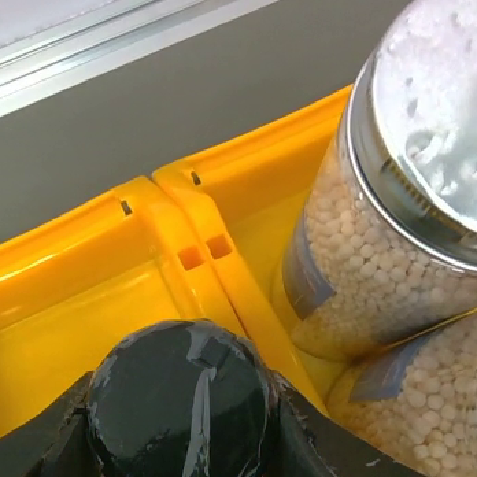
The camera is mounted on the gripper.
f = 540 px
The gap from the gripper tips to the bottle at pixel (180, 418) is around 0.04 meters.
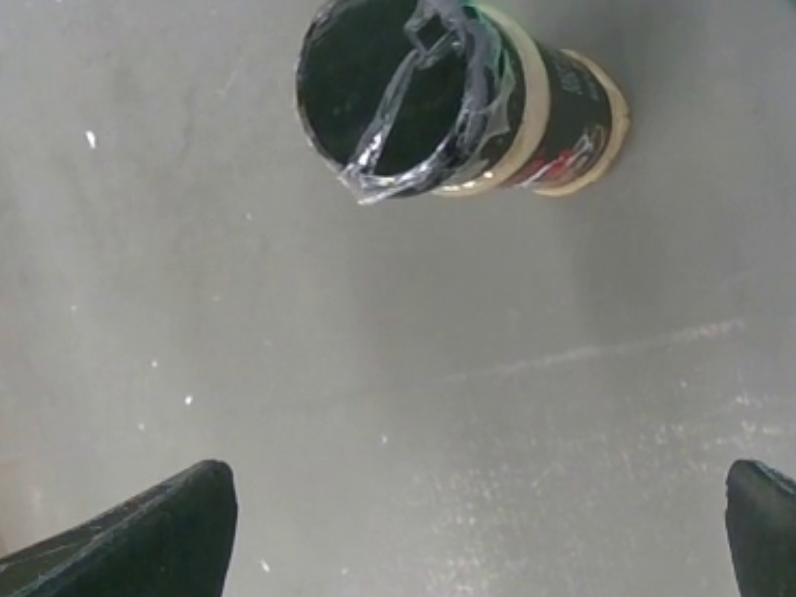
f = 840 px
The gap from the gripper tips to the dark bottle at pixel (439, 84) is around 0.07 meters.
